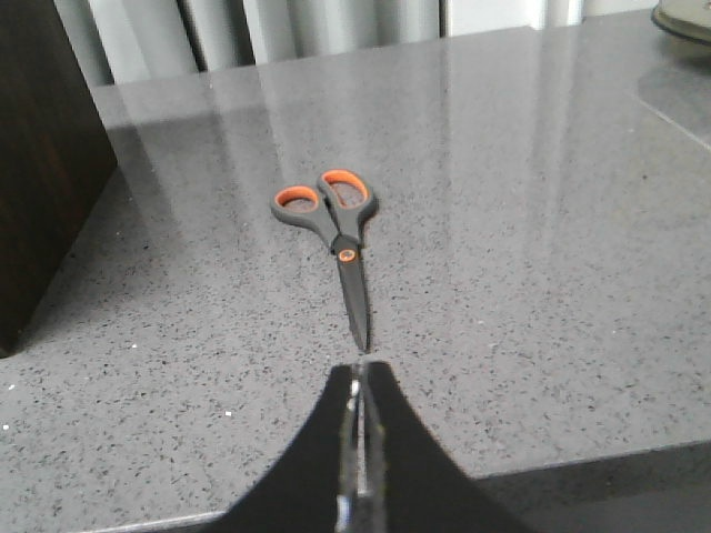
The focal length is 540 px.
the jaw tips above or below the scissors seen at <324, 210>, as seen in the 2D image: Below.
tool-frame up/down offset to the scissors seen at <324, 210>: 0.039 metres down.
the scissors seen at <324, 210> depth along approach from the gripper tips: 0.289 metres.
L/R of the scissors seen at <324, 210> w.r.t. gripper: Left.
